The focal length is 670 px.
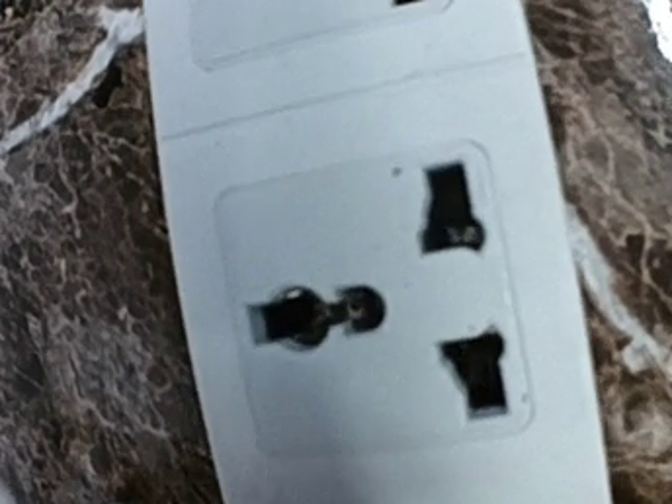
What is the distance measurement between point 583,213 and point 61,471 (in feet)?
0.373

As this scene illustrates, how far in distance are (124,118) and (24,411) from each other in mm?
65

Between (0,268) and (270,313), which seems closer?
(270,313)

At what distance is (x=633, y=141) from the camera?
0.095 m

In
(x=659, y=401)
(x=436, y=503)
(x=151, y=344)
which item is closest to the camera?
(x=436, y=503)

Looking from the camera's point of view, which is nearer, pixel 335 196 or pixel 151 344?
pixel 335 196

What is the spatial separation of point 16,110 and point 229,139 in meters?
0.074

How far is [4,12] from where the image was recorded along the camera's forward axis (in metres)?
0.131

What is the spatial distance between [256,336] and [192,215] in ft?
0.056

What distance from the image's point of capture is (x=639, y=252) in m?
0.096

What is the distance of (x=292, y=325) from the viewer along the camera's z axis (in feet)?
0.262

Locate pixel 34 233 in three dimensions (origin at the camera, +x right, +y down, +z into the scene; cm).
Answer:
(-6.2, -0.3, 12.8)

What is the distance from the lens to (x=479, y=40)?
2.85 inches

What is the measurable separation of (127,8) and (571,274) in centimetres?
9.7

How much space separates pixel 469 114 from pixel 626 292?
0.143 ft

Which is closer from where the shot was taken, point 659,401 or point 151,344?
point 659,401

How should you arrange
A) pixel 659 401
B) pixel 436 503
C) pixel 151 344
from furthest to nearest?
1. pixel 151 344
2. pixel 659 401
3. pixel 436 503

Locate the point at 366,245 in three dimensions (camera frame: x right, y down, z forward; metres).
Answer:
(0.003, -0.001, 0.076)

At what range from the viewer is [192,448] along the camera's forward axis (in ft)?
0.391

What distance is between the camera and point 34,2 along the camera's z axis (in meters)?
0.128

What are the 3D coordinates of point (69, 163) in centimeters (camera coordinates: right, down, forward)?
(-5.3, -1.7, 12.5)

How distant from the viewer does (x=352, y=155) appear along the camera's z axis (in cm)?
7.7

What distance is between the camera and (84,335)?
0.411 ft
